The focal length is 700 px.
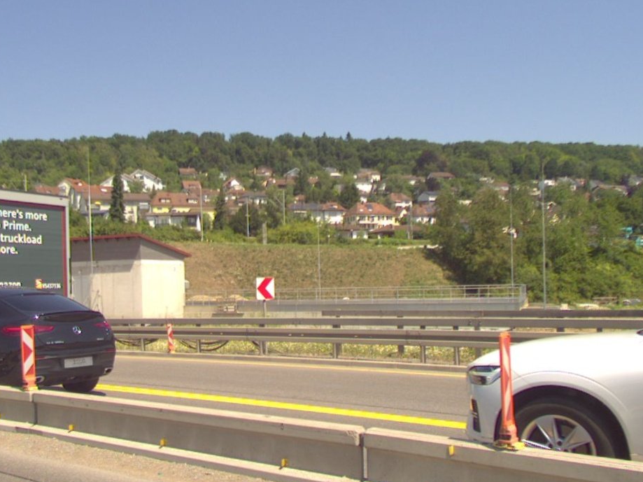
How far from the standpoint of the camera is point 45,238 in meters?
15.5

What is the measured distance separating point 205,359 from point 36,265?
4.40 metres

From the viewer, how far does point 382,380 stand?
37.3 feet

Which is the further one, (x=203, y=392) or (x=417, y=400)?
(x=203, y=392)

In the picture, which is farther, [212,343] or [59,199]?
[212,343]

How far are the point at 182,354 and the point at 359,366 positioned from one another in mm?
4649

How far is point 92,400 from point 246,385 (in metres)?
2.66

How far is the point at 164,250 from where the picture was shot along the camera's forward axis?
3811 centimetres

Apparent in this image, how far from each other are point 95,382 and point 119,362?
41cm

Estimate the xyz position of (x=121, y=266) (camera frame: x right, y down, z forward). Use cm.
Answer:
(-1061, 131, 3601)

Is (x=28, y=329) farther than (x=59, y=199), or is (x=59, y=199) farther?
(x=59, y=199)

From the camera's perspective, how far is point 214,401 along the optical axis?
30.8ft

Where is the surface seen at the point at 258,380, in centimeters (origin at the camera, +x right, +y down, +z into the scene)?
(-108, 229, 1174)

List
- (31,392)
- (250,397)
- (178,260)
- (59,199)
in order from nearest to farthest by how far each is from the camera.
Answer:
(31,392), (250,397), (59,199), (178,260)

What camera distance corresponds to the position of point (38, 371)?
737cm

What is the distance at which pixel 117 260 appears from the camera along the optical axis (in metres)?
36.1

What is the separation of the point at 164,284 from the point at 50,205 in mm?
22416

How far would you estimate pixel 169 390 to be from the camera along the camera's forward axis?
1058 cm

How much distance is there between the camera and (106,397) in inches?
391

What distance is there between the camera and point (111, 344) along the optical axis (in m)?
8.94

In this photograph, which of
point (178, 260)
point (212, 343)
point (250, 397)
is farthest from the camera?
point (178, 260)

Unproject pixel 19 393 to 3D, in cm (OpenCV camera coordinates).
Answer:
(-325, 159, 710)

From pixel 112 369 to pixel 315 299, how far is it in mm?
36170
